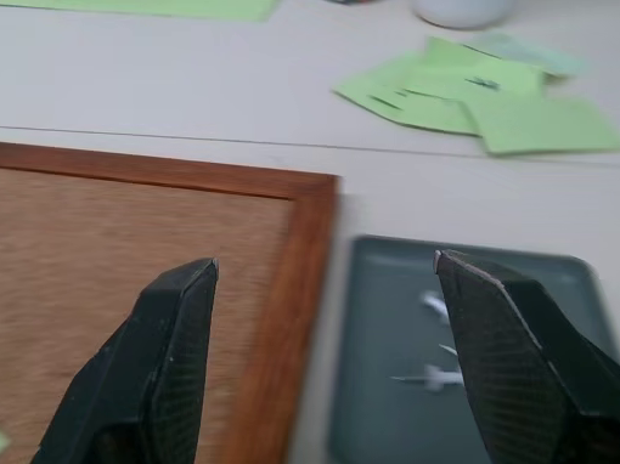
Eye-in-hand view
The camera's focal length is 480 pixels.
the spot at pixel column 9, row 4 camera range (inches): 16.4
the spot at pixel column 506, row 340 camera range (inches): 2.9
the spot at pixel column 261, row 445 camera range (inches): 5.3
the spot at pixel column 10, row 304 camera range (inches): 6.7
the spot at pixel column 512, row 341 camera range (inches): 2.9
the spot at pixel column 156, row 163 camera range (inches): 8.9
